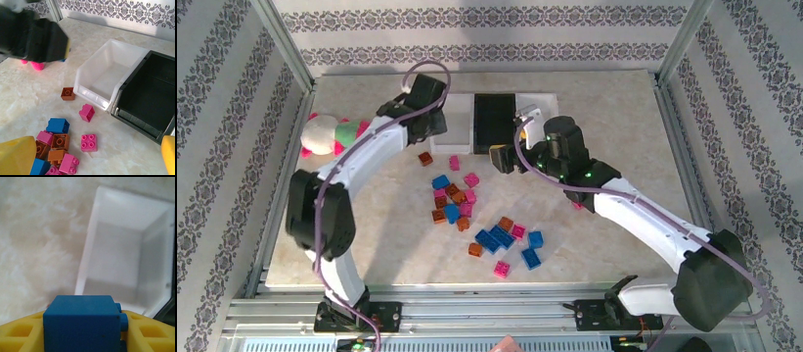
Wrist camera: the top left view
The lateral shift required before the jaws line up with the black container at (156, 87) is 15 cm right.
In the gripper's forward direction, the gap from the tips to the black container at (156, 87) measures 27 cm.
